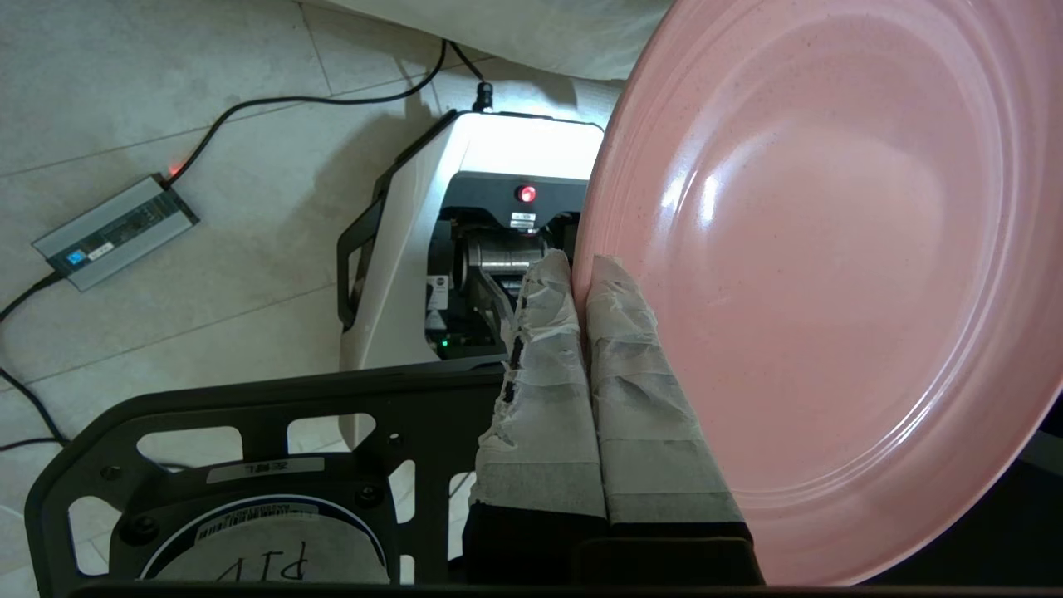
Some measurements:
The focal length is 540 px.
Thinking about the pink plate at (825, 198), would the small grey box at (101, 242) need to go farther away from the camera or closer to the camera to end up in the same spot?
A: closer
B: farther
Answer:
A
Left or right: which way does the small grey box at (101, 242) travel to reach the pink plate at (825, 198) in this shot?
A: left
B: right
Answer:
B
